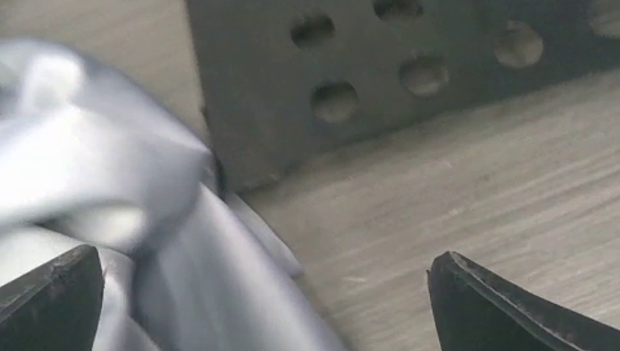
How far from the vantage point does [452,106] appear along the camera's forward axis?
252 millimetres

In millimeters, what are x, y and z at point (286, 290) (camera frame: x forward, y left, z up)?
(237, 10, -48)

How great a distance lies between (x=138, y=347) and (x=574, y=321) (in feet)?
0.540

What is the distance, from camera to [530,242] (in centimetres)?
27.1

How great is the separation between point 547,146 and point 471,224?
2.24 inches

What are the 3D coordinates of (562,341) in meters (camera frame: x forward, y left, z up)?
(0.087, -0.038, -0.025)

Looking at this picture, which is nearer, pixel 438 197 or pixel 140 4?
pixel 438 197

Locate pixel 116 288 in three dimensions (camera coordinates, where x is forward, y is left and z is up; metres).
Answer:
(0.213, 0.075, -0.044)

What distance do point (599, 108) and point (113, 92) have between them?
9.53 inches

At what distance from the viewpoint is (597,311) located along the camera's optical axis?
10.03 inches

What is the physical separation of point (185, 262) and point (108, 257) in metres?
0.040

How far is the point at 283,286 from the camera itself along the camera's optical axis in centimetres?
23.8

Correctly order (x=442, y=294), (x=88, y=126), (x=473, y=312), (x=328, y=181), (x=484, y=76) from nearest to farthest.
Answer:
(x=473, y=312), (x=442, y=294), (x=88, y=126), (x=484, y=76), (x=328, y=181)

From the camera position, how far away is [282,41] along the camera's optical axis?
28.4cm

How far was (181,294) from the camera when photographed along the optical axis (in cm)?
24.8

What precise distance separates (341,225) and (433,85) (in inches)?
3.20

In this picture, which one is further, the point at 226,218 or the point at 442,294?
the point at 226,218

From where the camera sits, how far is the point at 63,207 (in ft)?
0.684

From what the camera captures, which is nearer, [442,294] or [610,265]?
[442,294]

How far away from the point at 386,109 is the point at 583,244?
112mm

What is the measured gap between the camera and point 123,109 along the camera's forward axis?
0.258 metres

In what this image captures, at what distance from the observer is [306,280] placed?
0.913 ft

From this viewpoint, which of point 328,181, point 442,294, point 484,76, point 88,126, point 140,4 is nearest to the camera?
point 442,294
